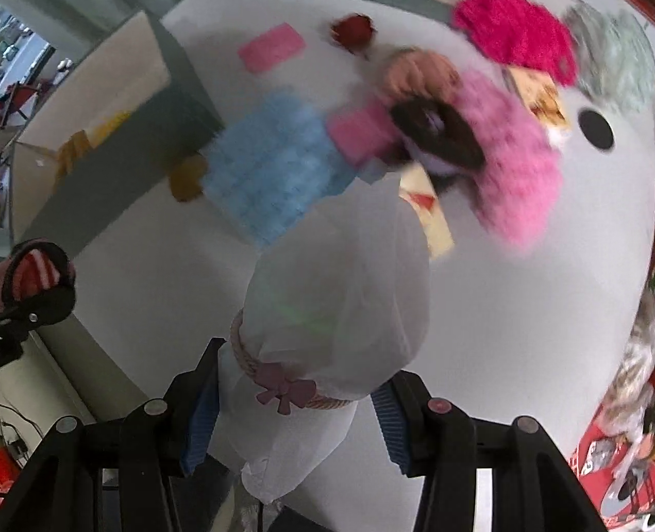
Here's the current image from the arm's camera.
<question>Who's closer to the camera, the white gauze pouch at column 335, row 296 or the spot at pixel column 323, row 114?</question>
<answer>the white gauze pouch at column 335, row 296</answer>
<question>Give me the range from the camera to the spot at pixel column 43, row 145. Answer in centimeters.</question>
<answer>29.9 cm</answer>
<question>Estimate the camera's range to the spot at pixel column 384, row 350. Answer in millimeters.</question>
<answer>76 mm</answer>
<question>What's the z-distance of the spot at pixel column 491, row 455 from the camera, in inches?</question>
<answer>2.6 in</answer>
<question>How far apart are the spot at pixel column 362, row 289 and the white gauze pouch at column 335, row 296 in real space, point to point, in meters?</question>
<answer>0.007 m</answer>
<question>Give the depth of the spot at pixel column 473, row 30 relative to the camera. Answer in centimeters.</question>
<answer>22.5 cm</answer>
